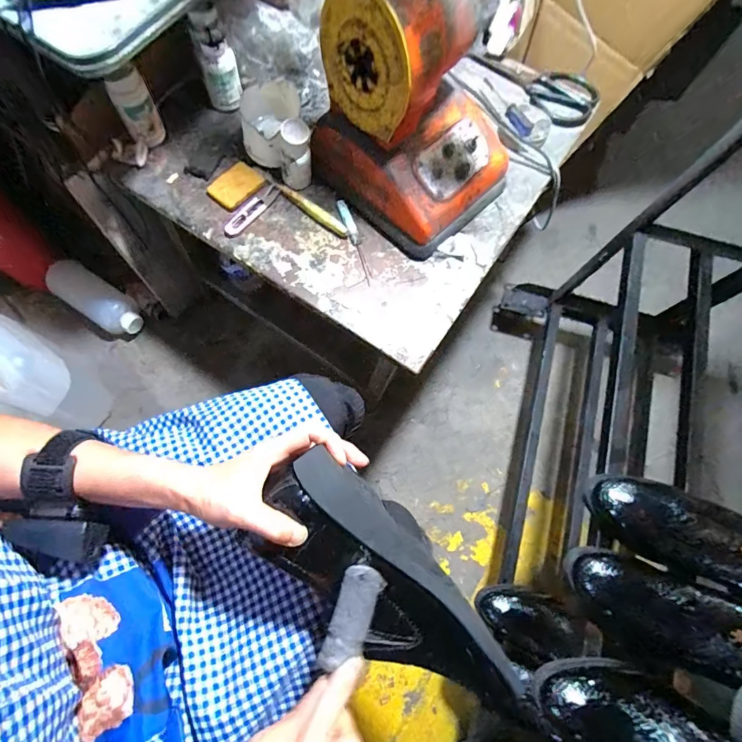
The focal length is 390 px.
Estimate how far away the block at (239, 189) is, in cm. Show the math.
Edge pixels: (215, 202), (255, 168)
Physical size ≈ 7.6 cm
Apparent size = √((255 − 215)² + (202 − 168)²) = 52 px
Distance from the camera = focal length × physical size ÷ apparent size = 390 × 7.6 ÷ 52 = 57.0 cm
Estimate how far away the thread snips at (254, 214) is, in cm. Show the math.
Edge pixels: (224, 235), (277, 187)
Physical size ≈ 10.2 cm
Apparent size = √((277 − 224)² + (235 − 187)²) = 72 px
Distance from the camera = focal length × physical size ÷ apparent size = 390 × 10.2 ÷ 72 = 55.2 cm
